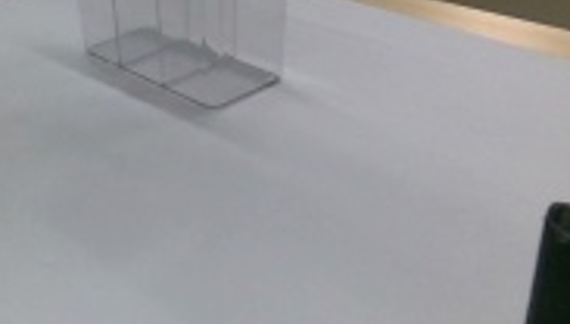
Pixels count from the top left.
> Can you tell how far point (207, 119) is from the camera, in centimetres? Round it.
36 centimetres
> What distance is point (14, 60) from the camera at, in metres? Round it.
0.42 metres
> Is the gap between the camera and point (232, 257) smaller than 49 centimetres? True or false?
true
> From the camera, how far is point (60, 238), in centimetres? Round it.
27 centimetres
